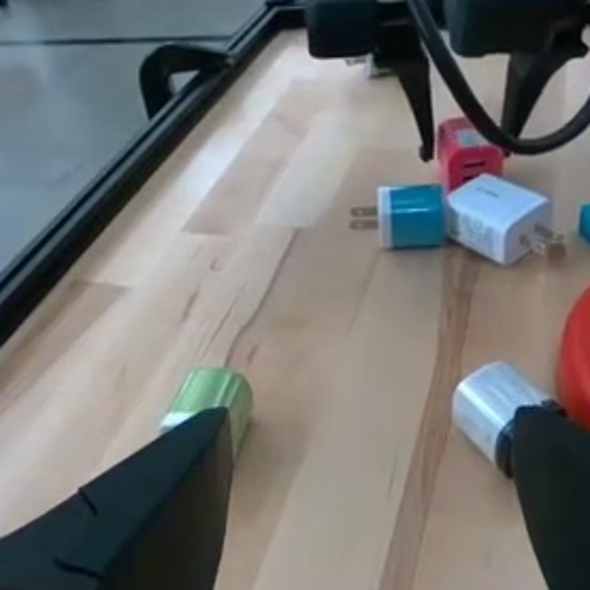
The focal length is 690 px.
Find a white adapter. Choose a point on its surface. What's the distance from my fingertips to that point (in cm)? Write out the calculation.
Where the fingertips would meet: at (378, 431), depth ≈ 11.0 cm
White adapter: at (501, 218), depth ≈ 35.2 cm
Forward = object depth - fingertip depth = 35.2 - 11.0 = 24.2 cm
Right of the fingertips ≈ 8.5 cm
Down from the fingertips ≈ -6.6 cm
Distance = √(forward² + right² + down²) = √(24.2² + 8.5² + (-6.6)²) = 26.5 cm
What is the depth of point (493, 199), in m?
0.36
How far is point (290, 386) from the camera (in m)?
0.32
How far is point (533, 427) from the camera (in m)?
0.10
